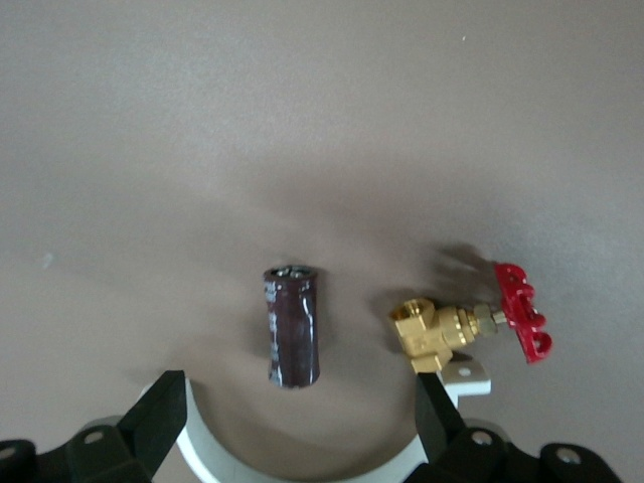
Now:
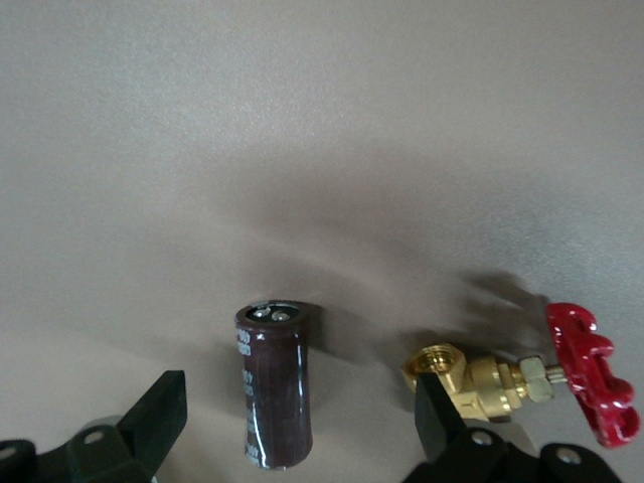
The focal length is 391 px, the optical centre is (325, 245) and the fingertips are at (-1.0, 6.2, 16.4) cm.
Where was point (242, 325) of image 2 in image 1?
[268, 279]
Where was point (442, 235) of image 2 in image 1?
[417, 216]
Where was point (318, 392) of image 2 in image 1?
[324, 337]
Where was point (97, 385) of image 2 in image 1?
[152, 334]
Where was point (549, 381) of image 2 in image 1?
[494, 322]
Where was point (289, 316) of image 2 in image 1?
[303, 274]
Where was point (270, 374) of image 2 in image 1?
[289, 315]
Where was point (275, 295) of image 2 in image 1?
[291, 261]
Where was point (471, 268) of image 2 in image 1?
[440, 240]
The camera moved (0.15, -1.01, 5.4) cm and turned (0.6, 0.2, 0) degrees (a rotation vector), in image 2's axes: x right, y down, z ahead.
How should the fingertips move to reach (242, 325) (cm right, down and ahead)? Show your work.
Same point in image 1: (268, 279)
Lens distortion: small
With the camera's turn undone = (268, 279) rotated by (-0.6, -0.2, 0) degrees = (267, 283)
Parallax in y = 283 - 325 = -42 px
Pixels from centre = 283 - 245 = 38 px
Depth = (focal length * move down - pixels from centre * move ahead) / parallax = (391 * (-1.01) - 38 * 5.4) / (-42) = (-394.91 - 205.2) / (-42) = -600.11 / (-42) = 14.3 cm
Right of the camera = (x - centre x) * depth / focal length = (242 - 325) * 14.3 / 391 = -3.0 cm
Down from the camera = (y - centre y) * depth / focal length = (325 - 245) * 14.3 / 391 = 2.9 cm
Offset = (right, down, depth) - fingertips = (-3.0, 2.9, 14.3) - (-1.0, 6.2, 16.4) = (-2.0, -3.3, -2.1) cm
Between the fingers? no
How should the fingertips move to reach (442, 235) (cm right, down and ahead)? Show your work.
Same point in image 1: (417, 216)
Lens distortion: small
With the camera's turn undone = (417, 216) rotated by (-0.6, -0.2, 0) degrees = (415, 220)
Parallax in x = 415 - 442 = -27 px
Pixels from centre = 415 - 325 = 90 px
Depth = (focal length * move right - pixels from centre * move ahead) / parallax = (391 * 0.15 - 90 * 5.4) / (-27) = (58.65 - 486) / (-27) = -427.35 / (-27) = 15.8 cm
Right of the camera = (x - centre x) * depth / focal length = (442 - 325) * 15.8 / 391 = 4.7 cm
Down from the camera = (y - centre y) * depth / focal length = (235 - 245) * 15.8 / 391 = -0.4 cm
Offset = (right, down, depth) - fingertips = (4.7, -0.4, 15.8) - (-1.0, 6.2, 16.4) = (5.7, -6.6, -0.6) cm
Between the fingers? no
